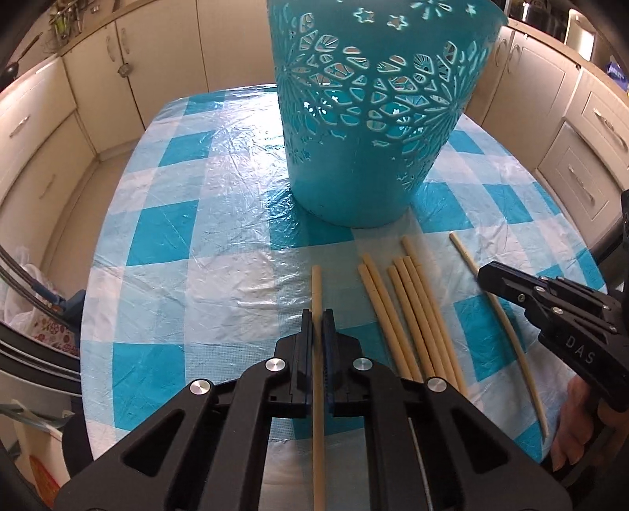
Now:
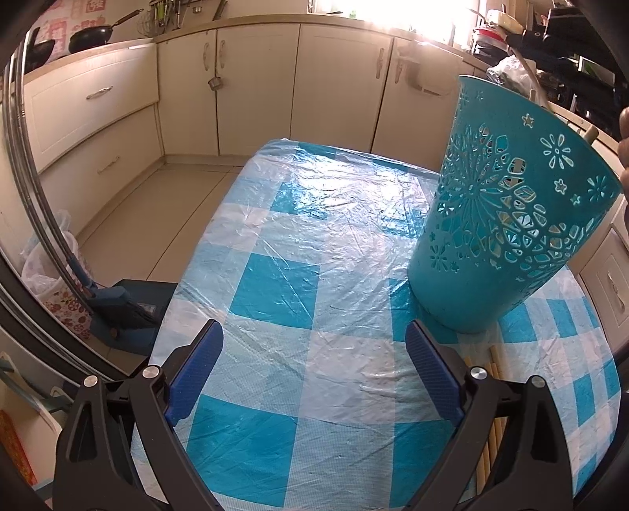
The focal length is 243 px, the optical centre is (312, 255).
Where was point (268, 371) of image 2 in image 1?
[157, 307]
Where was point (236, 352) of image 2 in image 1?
[132, 297]
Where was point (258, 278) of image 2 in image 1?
[146, 229]
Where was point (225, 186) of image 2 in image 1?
hidden
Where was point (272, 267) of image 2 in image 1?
[158, 214]
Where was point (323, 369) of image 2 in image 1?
[200, 293]
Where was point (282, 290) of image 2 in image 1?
[165, 231]
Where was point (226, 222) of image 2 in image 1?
[122, 191]
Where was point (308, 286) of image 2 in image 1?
[186, 221]
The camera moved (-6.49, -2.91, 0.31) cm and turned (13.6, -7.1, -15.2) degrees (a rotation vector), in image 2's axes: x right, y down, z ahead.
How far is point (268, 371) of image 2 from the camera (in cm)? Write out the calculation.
Same point in image 1: (157, 307)
Lens distortion: too large to triangulate
Estimated depth ≈ 12.6 cm
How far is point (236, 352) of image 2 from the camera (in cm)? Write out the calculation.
Same point in image 1: (132, 297)
Lens distortion: too large to triangulate
Estimated depth ≈ 13.1 cm
